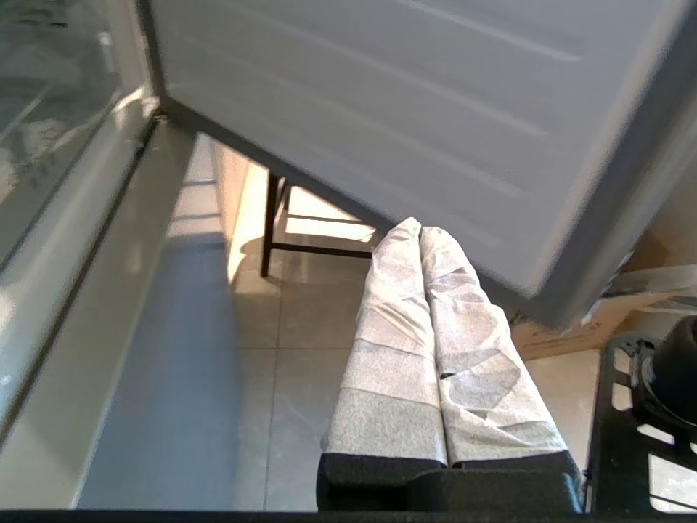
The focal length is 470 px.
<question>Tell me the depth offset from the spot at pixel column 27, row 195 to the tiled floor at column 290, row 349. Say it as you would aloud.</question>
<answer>One hundred thirteen centimetres</answer>
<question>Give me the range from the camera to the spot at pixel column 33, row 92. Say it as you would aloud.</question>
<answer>Thirty-one centimetres</answer>
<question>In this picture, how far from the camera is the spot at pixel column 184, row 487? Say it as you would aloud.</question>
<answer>Fifty-seven centimetres</answer>
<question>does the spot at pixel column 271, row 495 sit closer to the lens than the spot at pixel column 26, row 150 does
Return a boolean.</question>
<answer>False</answer>
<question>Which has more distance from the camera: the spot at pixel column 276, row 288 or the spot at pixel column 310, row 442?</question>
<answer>The spot at pixel column 276, row 288</answer>
